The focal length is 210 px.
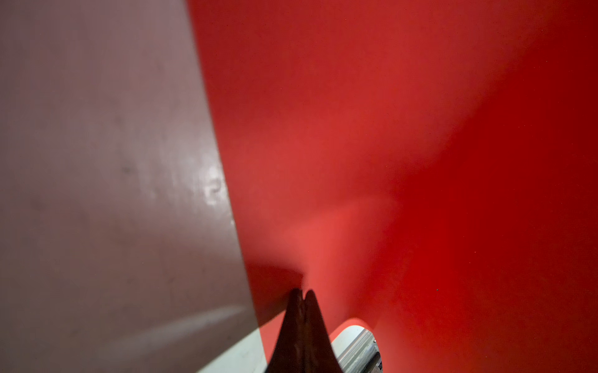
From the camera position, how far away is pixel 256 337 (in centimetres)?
8.9

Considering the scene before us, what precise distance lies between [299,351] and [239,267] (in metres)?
0.029

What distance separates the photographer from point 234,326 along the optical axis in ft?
0.246

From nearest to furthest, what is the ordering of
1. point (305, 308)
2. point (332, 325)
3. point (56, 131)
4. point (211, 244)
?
point (56, 131) < point (211, 244) < point (305, 308) < point (332, 325)

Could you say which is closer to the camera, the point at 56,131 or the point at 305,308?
the point at 56,131

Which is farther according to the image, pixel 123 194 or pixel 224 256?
pixel 224 256

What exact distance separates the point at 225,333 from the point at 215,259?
3.5cm

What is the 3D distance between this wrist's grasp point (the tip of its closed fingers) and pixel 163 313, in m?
0.059

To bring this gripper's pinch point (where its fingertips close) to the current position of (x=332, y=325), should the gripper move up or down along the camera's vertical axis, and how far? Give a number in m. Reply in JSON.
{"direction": "down", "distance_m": 0.027}

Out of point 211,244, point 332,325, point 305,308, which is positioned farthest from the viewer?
point 332,325

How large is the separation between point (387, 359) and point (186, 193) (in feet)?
0.537

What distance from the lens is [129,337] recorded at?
4.8 cm

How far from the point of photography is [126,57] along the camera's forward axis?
0.028m

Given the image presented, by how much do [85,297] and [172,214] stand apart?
0.020 m

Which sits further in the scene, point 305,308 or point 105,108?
point 305,308

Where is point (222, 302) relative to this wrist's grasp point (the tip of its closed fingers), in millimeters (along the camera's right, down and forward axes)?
(-24, -16, -31)

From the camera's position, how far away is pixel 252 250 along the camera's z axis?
0.062 m

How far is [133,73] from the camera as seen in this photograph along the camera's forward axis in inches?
1.16

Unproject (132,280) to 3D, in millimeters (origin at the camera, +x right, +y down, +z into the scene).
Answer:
(-35, 19, 43)

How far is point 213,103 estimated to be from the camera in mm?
38

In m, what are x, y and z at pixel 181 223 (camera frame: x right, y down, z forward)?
(-0.025, 0.008, 0.044)

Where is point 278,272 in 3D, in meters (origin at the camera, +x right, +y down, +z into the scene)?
(-0.007, 0.029, 0.074)

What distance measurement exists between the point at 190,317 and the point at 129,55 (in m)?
0.060

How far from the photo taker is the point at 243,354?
0.088 meters

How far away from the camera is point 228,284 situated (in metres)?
0.063
